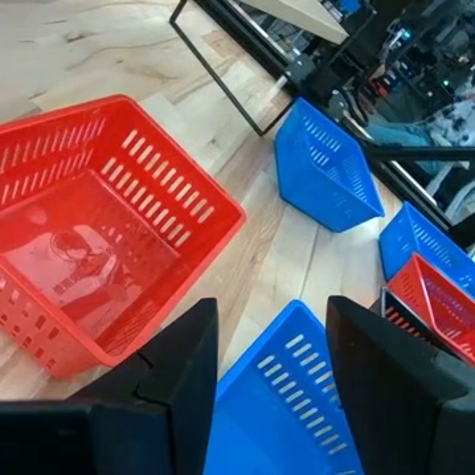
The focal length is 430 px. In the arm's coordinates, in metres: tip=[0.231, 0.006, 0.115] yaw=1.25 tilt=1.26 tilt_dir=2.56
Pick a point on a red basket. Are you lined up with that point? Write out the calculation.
Red basket: pixel (77, 220)
Spot straight below the gripper: (59, 468)
Error right in the image ≈ -0.032 m (measured parallel to the ground, though from here the point appears right of the landing spot)
Error up in the image ≈ 0.139 m
Image right, in the arm's axes = (cos(yaw), sin(yaw)) = (cos(1.25), sin(1.25)) = (0.315, 0.949)
Image up, in the arm's axes = (-sin(yaw), cos(yaw)) = (-0.949, 0.315)
Move = error right × image right + error up × image up = -0.032 × (0.315, 0.949) + 0.139 × (-0.949, 0.315) = (-0.142, 0.013) m
Target = tip + move = (0.231, 0.006) + (-0.142, 0.013) = (0.089, 0.019) m
Distance to move = √((-0.142)² + 0.013²) = 0.143 m
Lined up (within 0.02 m)? 0.143 ≥ 0.02, so no
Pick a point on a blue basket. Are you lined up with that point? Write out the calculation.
Blue basket: pixel (327, 185)
Spot straight below the gripper: (59, 468)
Error right in the image ≈ 0.178 m
Error up in the image ≈ 0.302 m
Image right, in the arm's axes = (cos(yaw), sin(yaw)) = (cos(1.25), sin(1.25)) = (0.315, 0.949)
Image up, in the arm's axes = (-sin(yaw), cos(yaw)) = (-0.949, 0.315)
Move = error right × image right + error up × image up = 0.178 × (0.315, 0.949) + 0.302 × (-0.949, 0.315) = (-0.231, 0.264) m
Target = tip + move = (0.231, 0.006) + (-0.231, 0.264) = (0.000, 0.270) m
Distance to move = √((-0.231)² + 0.264²) = 0.351 m
Lined up (within 0.02 m)? 0.351 ≥ 0.02, so no
